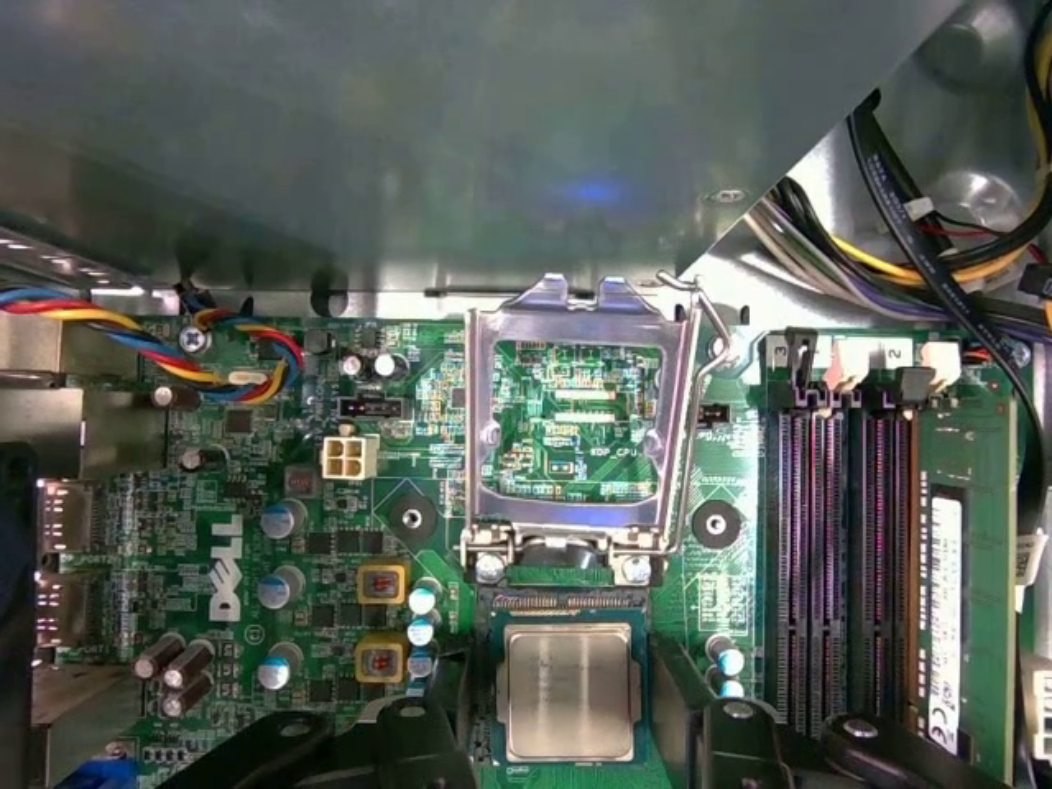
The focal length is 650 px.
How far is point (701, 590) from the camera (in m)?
0.162
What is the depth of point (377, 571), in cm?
15.6
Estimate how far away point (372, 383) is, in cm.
16.2
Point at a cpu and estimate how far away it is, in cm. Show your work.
Pixel: (566, 692)
Edges: (498, 692), (640, 692)
Span in the image = 640 - 498 = 142 px
Real span ~ 3.4 cm
Depth = focal length * real span / span in the image = 650 * 3.4 / 142 = 15.6 cm
